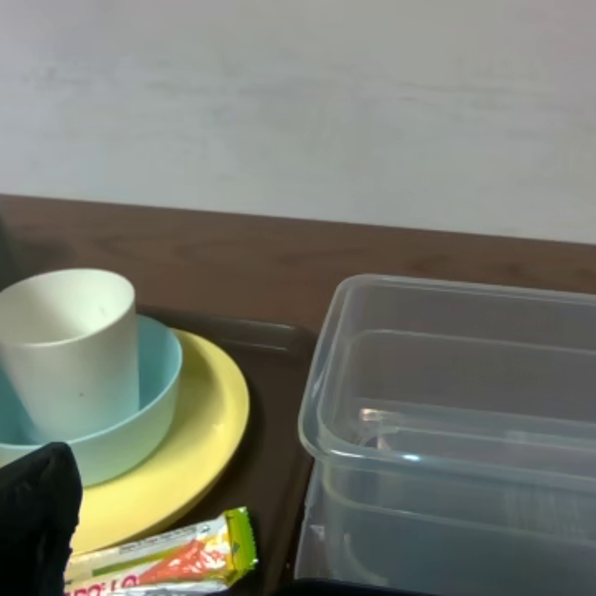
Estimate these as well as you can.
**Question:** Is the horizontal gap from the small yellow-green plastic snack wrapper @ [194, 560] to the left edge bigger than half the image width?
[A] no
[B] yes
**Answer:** [A] no

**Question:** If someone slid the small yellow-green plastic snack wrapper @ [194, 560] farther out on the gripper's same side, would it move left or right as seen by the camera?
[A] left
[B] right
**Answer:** [A] left

